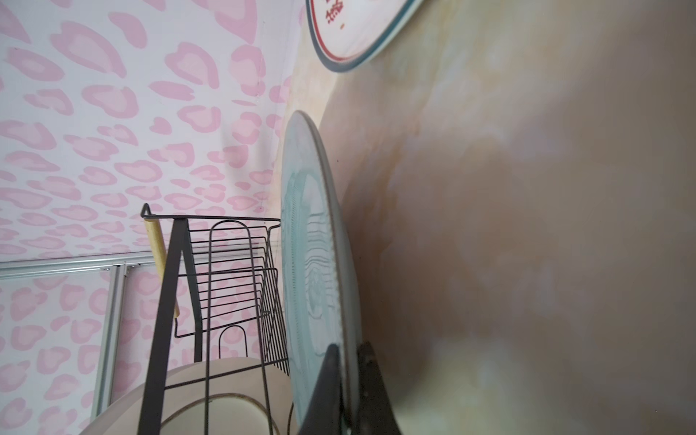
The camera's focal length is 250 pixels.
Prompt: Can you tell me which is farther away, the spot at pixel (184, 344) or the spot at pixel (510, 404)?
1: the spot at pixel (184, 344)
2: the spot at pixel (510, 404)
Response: 1

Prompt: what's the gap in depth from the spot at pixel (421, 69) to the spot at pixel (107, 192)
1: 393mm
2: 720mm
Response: 1

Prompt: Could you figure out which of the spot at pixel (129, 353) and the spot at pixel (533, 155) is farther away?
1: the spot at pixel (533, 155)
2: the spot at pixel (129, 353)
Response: 2

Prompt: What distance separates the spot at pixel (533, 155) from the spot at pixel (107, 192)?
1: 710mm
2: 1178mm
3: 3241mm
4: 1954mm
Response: 1

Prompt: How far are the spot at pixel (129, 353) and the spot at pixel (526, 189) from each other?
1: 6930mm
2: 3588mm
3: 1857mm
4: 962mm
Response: 4

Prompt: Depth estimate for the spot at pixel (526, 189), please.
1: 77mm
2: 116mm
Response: 1

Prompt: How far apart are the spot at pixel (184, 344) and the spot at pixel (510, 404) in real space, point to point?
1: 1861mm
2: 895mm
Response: 2

